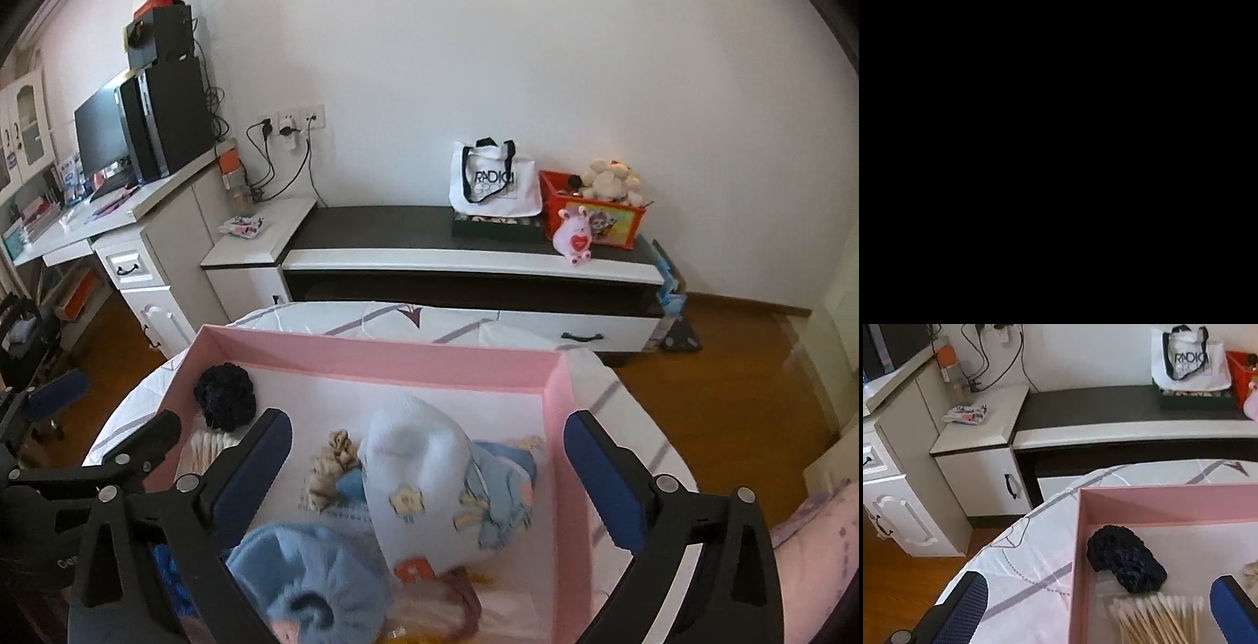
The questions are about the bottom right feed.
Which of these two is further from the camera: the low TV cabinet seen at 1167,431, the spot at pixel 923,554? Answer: spot at pixel 923,554
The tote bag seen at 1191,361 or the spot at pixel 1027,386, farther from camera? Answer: spot at pixel 1027,386
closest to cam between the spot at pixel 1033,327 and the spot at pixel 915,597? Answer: spot at pixel 1033,327
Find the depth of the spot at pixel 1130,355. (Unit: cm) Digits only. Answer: 111
